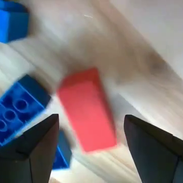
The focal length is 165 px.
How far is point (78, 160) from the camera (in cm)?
18.0
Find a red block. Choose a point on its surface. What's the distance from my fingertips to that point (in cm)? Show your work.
Where the fingertips would meet: at (93, 121), depth ≈ 11.0 cm
Red block: at (88, 110), depth ≈ 11.8 cm
Ahead = object depth − fingertip depth = 11.8 − 11.0 = 0.8 cm
Right of the fingertips ≈ -0.3 cm
Down from the fingertips ≈ -0.7 cm
Total distance = √(ahead² + right² + down²) = √(0.8² + (-0.3)² + (-0.7)²) = 1.1 cm
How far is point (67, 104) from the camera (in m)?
0.118
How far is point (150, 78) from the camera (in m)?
0.132
